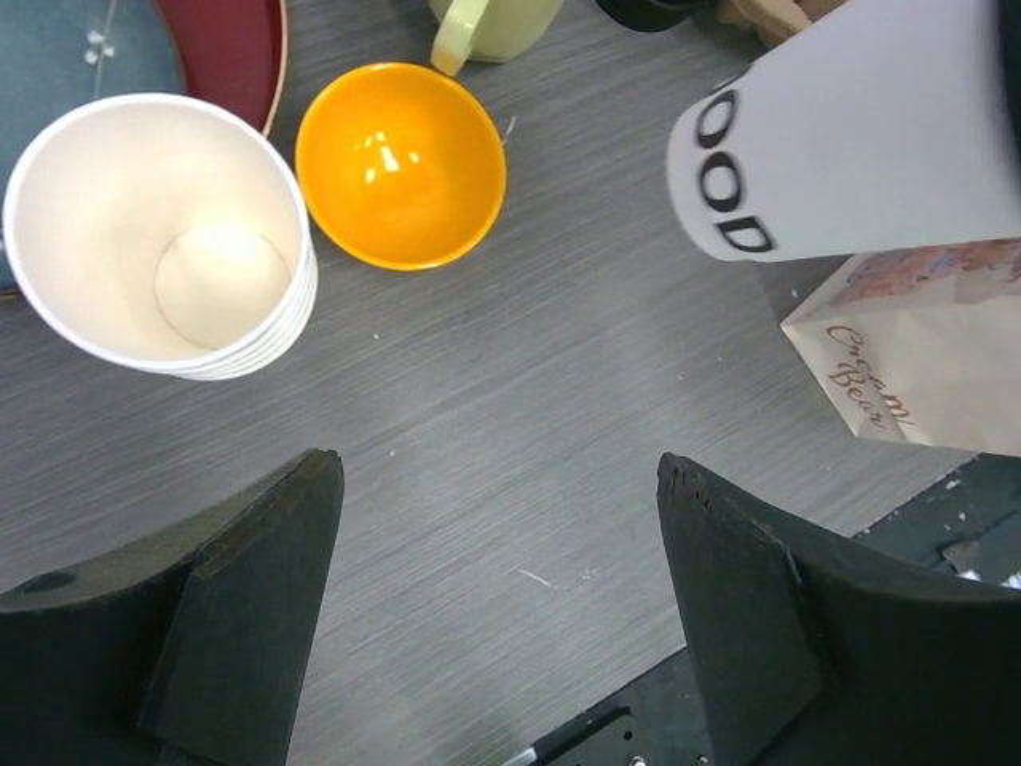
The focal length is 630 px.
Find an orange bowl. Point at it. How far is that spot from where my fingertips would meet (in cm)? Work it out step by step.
Where the fingertips would meet: at (497, 463), depth ≈ 14.9 cm
Orange bowl: at (402, 166), depth ≈ 36.9 cm
Forward = object depth - fingertip depth = 36.9 - 14.9 = 22.0 cm
Right of the fingertips ≈ -6.1 cm
Down from the fingertips ≈ -14.8 cm
Total distance = √(forward² + right² + down²) = √(22.0² + (-6.1)² + (-14.8)²) = 27.2 cm
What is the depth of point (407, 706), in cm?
39.3
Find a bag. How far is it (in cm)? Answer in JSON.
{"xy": [910, 335], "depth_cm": 36.6}
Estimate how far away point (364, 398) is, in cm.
38.6
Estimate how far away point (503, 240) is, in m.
0.408
